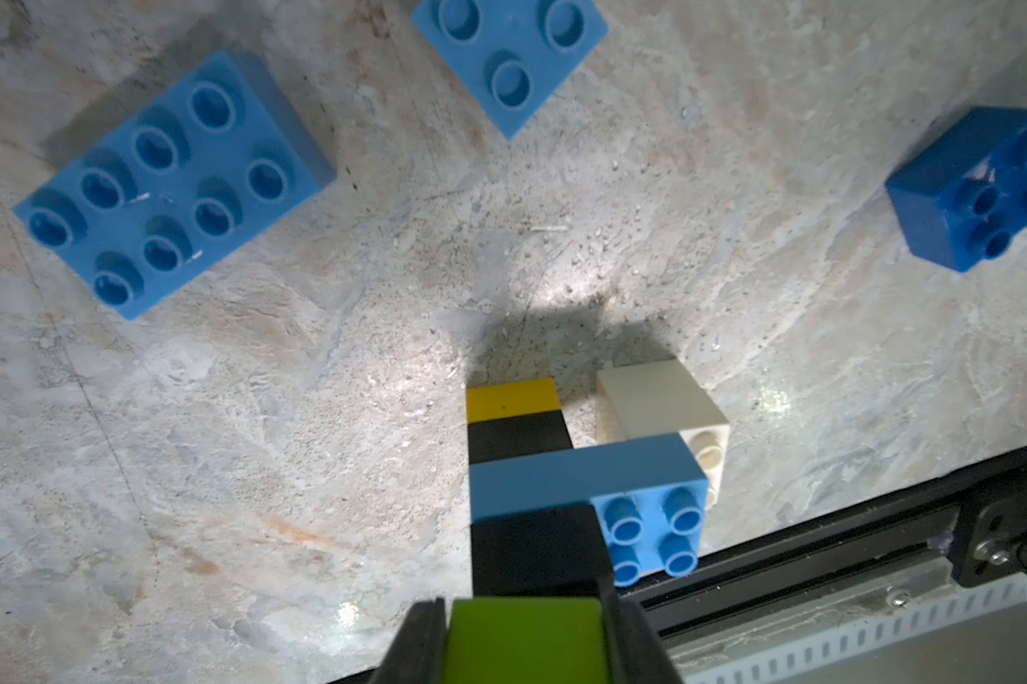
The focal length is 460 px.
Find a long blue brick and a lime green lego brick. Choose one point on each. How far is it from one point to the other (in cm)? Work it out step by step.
Long blue brick: pixel (196, 175), depth: about 10.7 cm
Lime green lego brick: pixel (527, 680), depth: about 7.1 cm
Offset in the image plane: about 11.6 cm
Depth offset = 10.7 - 7.1 = 3.6 cm
Straight-line distance = sqrt(offset in the image plane^2 + depth offset^2) = sqrt(11.6^2 + 3.6^2) = 12.1 cm
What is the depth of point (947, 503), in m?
0.232
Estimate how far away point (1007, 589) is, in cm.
27.0
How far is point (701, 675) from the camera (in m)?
0.271
